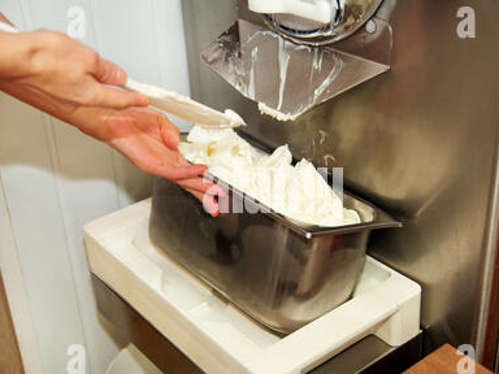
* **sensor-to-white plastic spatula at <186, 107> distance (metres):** 1.3
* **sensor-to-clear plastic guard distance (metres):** 1.4
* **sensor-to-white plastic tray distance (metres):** 1.3
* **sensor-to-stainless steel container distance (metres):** 1.3
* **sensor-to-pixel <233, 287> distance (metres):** 1.3
